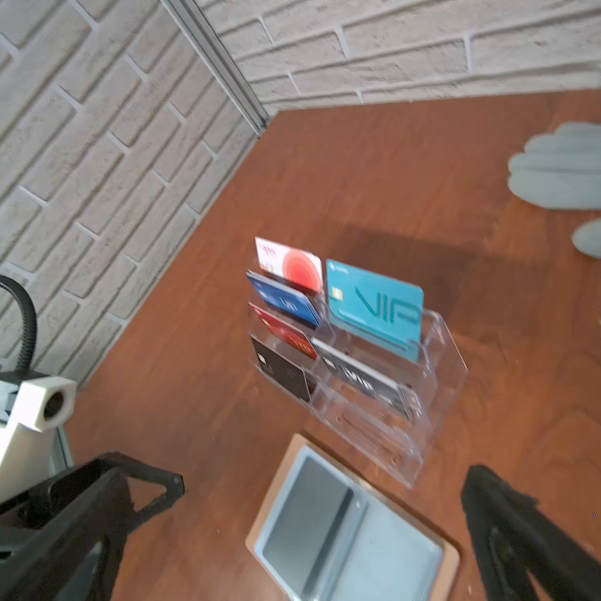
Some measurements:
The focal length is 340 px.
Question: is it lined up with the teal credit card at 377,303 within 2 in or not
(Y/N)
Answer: N

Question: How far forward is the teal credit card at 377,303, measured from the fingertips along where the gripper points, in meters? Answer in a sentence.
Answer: Counting only the direction the gripper points, the teal credit card at 377,303 is ahead of the jaw tips by 0.161 m.

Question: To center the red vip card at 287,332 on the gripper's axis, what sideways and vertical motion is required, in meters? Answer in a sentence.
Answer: The in-plane displacement from the gripper axis to the red vip card at 287,332 amounts to 0.006 m to the left and 0.103 m down.

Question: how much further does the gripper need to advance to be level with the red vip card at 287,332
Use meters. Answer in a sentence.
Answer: For the fingertips to be even with the red vip card at 287,332, the arm must advance 0.231 m.

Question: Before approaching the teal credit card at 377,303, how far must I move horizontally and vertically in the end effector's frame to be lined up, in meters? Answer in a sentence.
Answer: To center the teal credit card at 377,303 on the tool axis, the gripper moves 0.064 m to the right and 0.034 m down.

